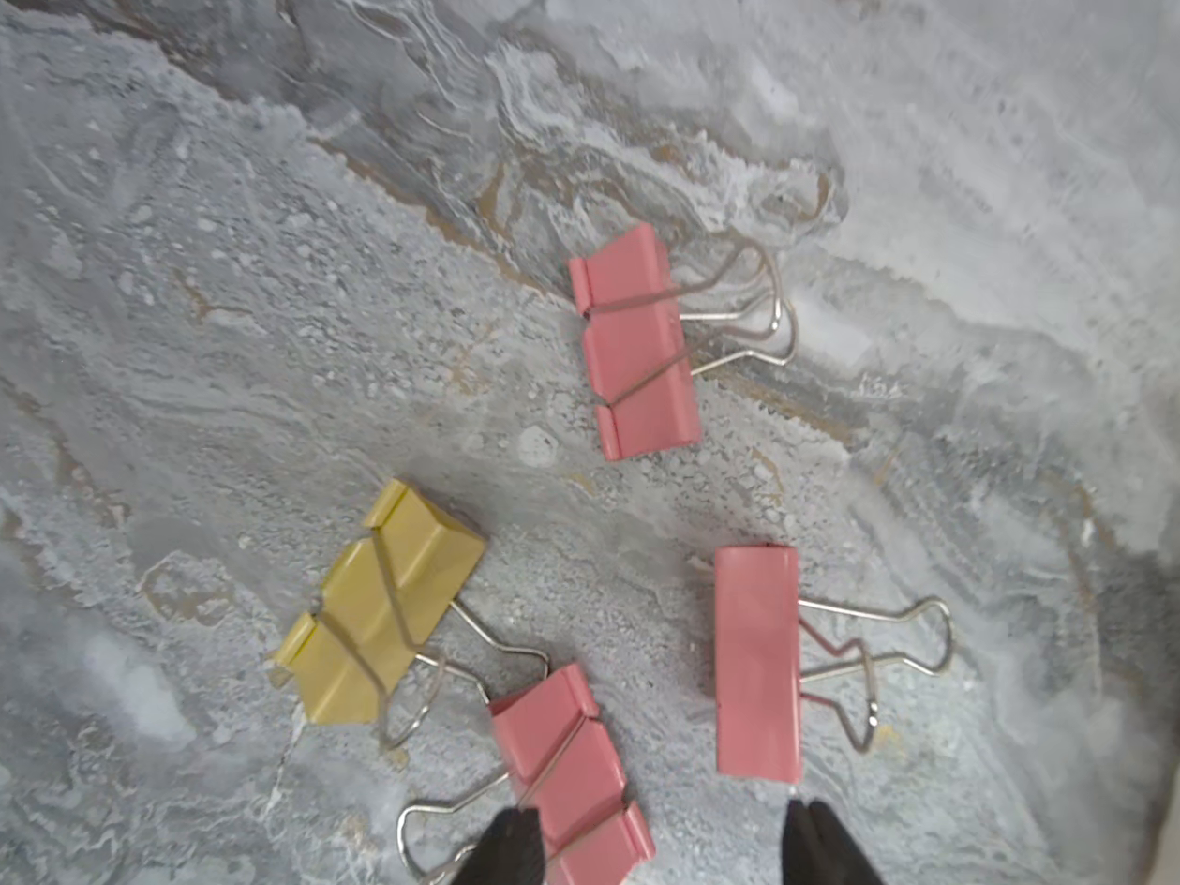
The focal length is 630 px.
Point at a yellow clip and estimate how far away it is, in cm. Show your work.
Position in the image: (343, 652)
Opposite edges: (325, 580), (422, 644)
Apparent span = sqrt((422 - 325)^2 + (644 - 580)^2) = 116 px
True span ≈ 2.8 cm
Distance = focal length * true span / apparent span = 630 * 2.8 / 116 = 15.2 cm
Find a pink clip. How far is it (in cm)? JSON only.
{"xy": [568, 777], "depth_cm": 14.9}
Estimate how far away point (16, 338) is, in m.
0.155
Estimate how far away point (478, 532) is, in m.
0.163
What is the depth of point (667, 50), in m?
0.172
